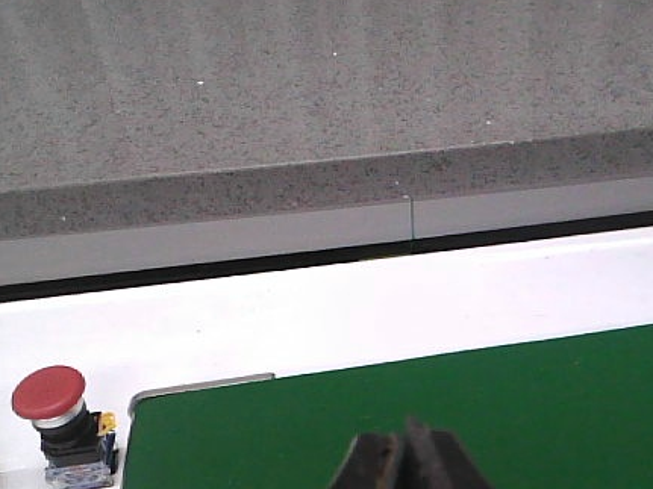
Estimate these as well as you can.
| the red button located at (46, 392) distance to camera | 408 millimeters |
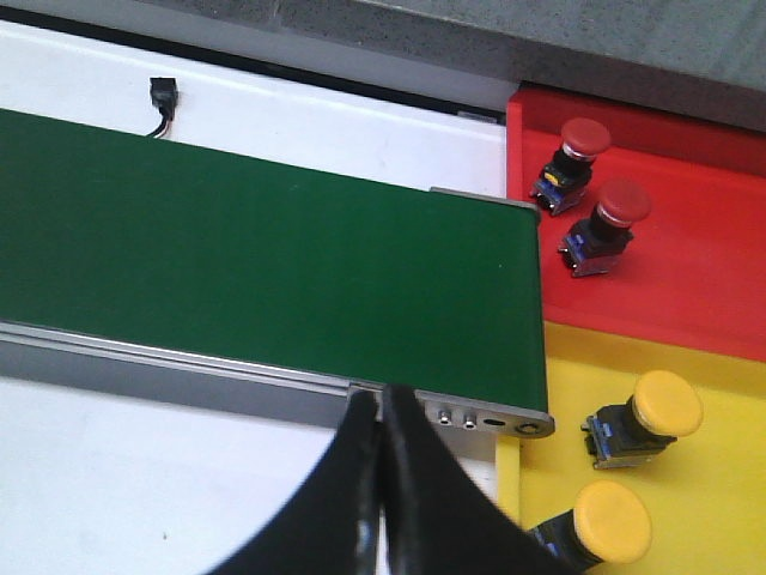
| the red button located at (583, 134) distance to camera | 449 millimeters |
